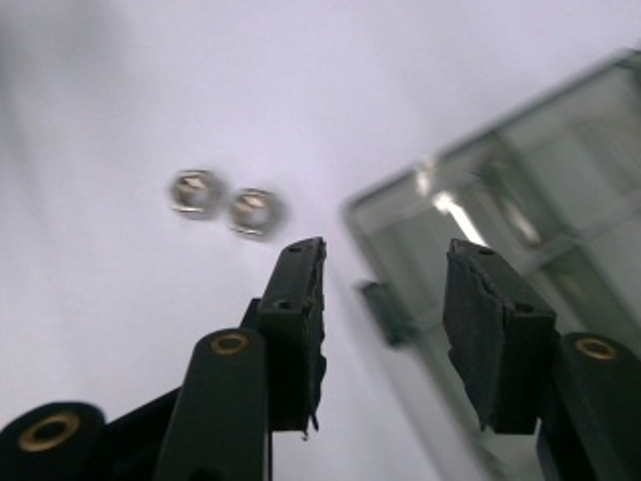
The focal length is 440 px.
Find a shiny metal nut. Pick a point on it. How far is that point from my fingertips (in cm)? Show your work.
Where the fingertips would meet: at (376, 265), depth ≈ 11.2 cm
Shiny metal nut: at (197, 185), depth ≈ 20.0 cm
Forward = object depth - fingertip depth = 20.0 - 11.2 = 8.8 cm
Right of the fingertips ≈ -7.5 cm
Down from the fingertips ≈ -3.2 cm
Distance = √(forward² + right² + down²) = √(8.8² + (-7.5)² + (-3.2)²) = 12.0 cm
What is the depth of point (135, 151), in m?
0.218
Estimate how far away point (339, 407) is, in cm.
17.7
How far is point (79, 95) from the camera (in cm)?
23.0
